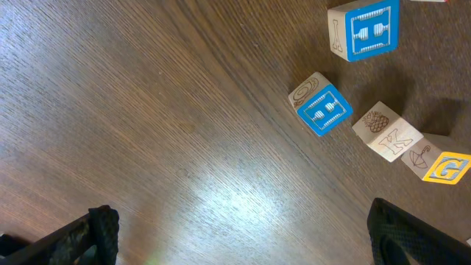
[request] left or right: the cube located at column 437, row 158 position relative to gripper in the image?
[reply] Right.
[request] Is the gripper to the right or left of the plain wooden block located at column 386, row 132 in the image?
[reply] Left.
